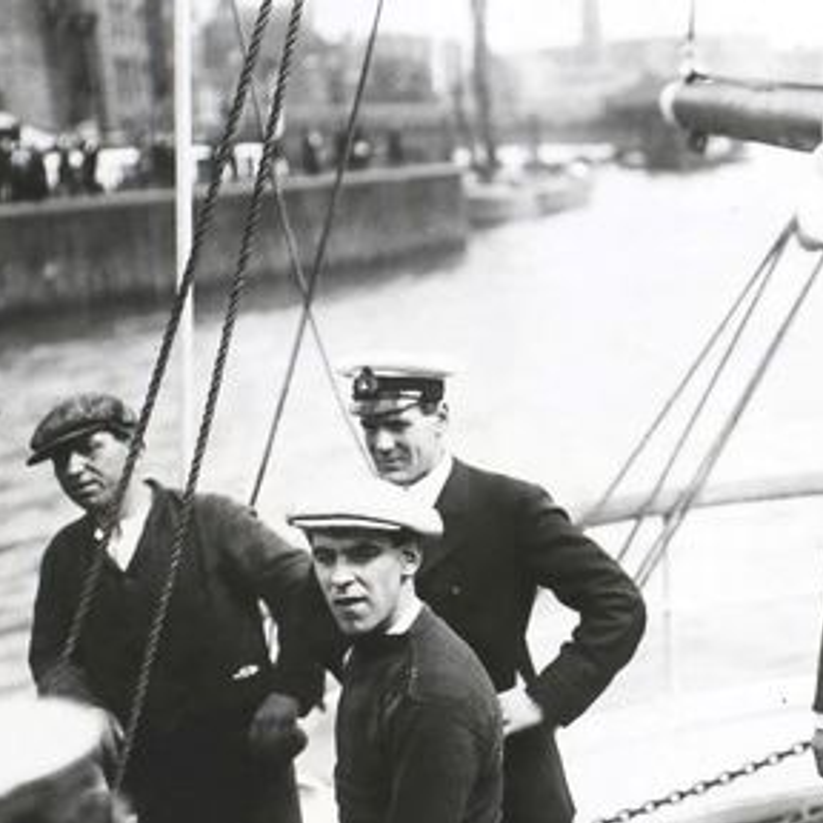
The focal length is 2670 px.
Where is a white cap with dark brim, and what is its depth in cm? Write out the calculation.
Pixel: (364, 510)
Opposite edges: (290, 512), (438, 515)
Size in the image = √((438 − 290)² + (515 − 512)²) = 148 px
Real size ≈ 27.0 cm
Depth = focal length × real size / size in the image = 2670 × 27.0 / 148 = 487.1 cm
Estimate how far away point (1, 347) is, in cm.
638.2
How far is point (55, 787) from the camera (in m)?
4.915
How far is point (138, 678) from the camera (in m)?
5.342
